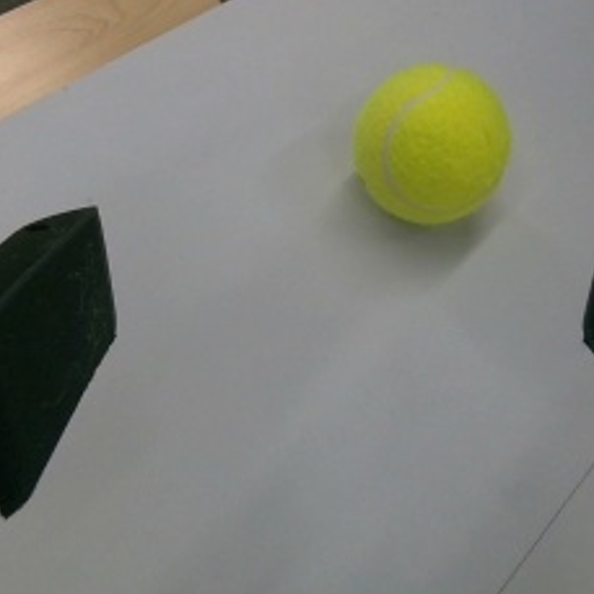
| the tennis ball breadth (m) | 0.062 |
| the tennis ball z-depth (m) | 0.212 |
